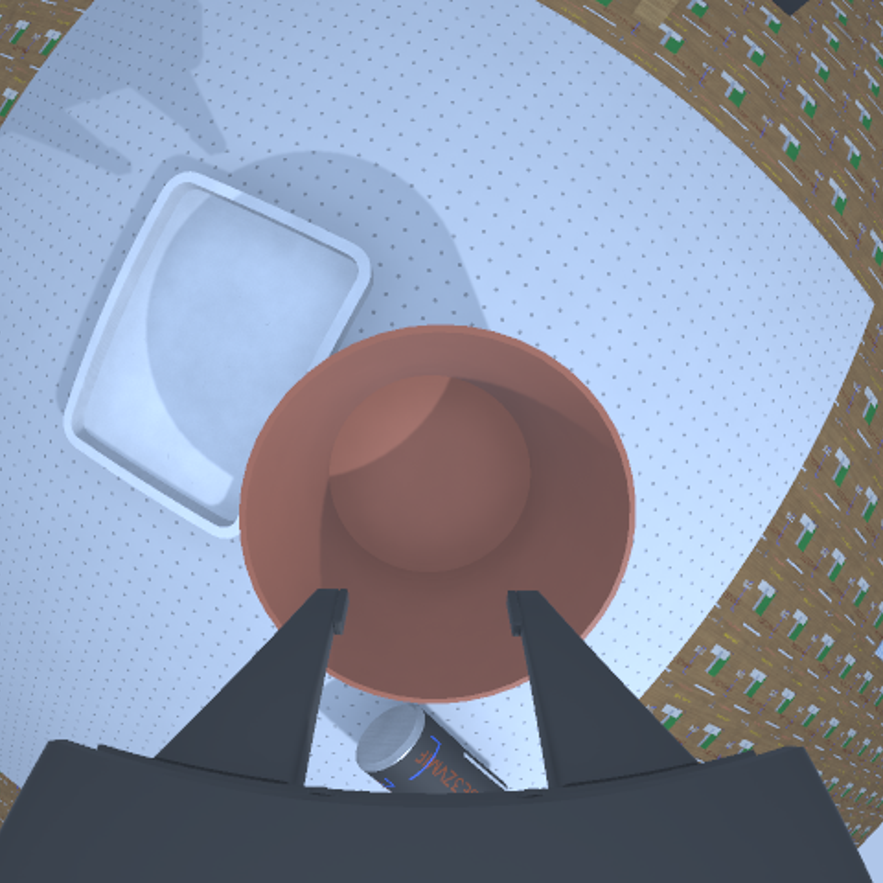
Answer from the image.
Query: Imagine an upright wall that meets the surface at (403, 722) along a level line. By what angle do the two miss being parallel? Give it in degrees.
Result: 0
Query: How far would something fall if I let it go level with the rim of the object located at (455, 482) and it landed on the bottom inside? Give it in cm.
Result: 12.1
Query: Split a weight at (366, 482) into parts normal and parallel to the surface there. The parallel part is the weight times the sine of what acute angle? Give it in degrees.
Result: 0
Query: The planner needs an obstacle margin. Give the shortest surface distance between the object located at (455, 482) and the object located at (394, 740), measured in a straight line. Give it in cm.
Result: 9.5
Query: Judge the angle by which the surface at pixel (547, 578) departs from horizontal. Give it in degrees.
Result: 81
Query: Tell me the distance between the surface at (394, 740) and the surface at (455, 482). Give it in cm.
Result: 19.1
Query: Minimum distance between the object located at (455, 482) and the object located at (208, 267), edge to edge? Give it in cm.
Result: 1.9
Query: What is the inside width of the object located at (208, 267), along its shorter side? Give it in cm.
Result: 14.7
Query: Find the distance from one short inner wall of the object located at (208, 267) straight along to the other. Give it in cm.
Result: 19.4
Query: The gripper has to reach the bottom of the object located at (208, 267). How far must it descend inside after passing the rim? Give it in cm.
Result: 1.6
